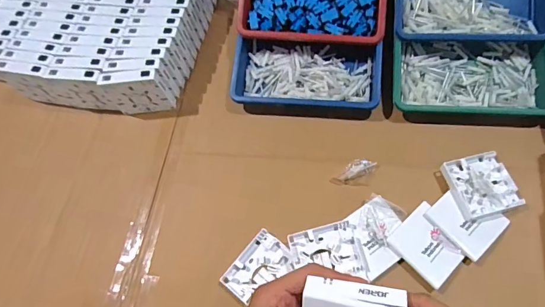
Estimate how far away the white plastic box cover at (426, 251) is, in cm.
50.1
